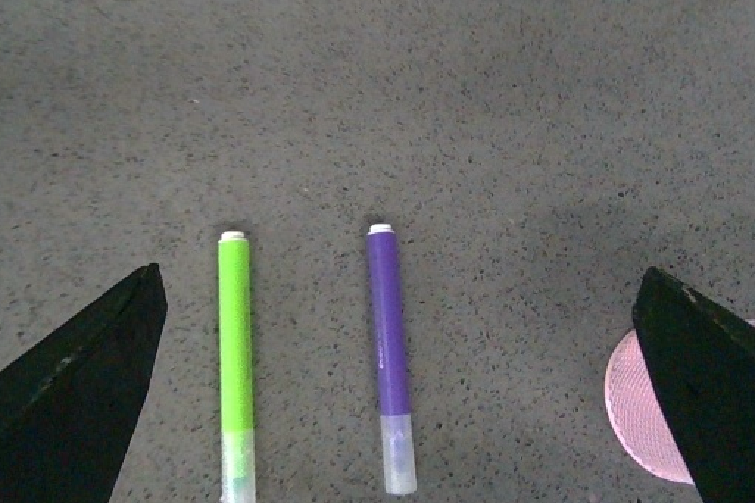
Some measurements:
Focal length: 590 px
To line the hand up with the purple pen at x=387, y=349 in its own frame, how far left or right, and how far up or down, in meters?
Right by 0.014m; down by 0.163m
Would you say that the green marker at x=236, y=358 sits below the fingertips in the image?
Yes
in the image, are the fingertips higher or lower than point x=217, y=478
Higher
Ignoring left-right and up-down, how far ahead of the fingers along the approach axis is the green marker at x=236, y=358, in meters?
Approx. 0.127m
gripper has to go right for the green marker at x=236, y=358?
No
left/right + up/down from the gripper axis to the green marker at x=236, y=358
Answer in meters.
Left by 0.062m; down by 0.158m
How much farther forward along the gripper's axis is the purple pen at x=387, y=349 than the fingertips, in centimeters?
Approx. 13.8cm
